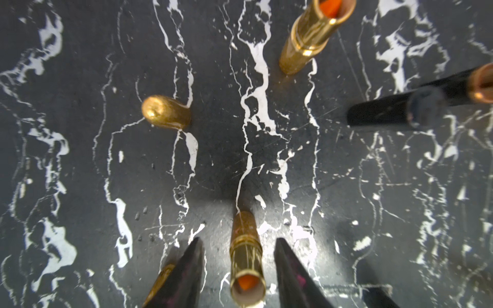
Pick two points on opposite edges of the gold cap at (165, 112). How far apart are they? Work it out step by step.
True size: about 1.6 cm
Edges: (163, 126), (169, 97)
Size in the image = sqrt((169 - 163)^2 + (126 - 97)^2) = 30 px
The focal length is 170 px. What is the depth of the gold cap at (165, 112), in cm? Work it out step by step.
Distance from the camera = focal length * true size / size in the image = 170 * 1.6 / 30 = 9.1 cm
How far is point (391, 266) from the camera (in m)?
0.135
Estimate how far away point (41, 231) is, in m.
0.134
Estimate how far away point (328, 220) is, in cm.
13.2
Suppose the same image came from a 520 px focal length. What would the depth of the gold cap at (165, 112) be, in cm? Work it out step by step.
Distance from the camera = focal length * true size / size in the image = 520 * 1.6 / 30 = 27.7 cm
